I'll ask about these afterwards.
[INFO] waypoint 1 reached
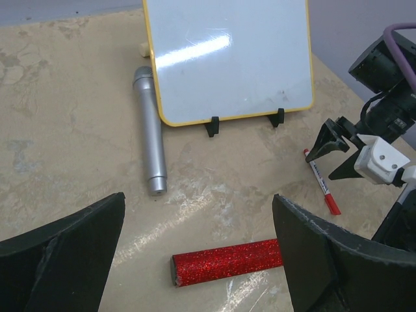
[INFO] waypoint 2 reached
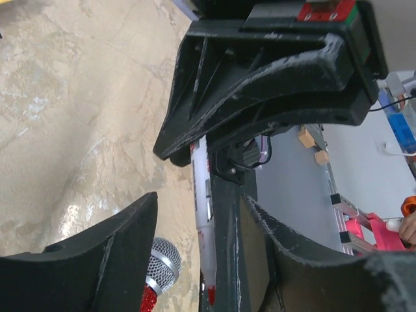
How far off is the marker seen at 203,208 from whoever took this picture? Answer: Roughly 134 mm
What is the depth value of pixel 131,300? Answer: Roughly 99 mm
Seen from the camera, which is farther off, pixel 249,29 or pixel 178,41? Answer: Pixel 178,41
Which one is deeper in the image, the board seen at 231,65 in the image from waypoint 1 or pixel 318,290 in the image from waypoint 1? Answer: The board seen at 231,65 in the image from waypoint 1
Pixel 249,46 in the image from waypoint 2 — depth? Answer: Roughly 116 mm
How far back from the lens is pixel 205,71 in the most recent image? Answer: Roughly 141 mm
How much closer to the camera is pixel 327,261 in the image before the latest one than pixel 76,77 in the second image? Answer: 203 mm
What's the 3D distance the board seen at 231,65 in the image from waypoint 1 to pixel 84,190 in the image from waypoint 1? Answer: Roughly 322 mm
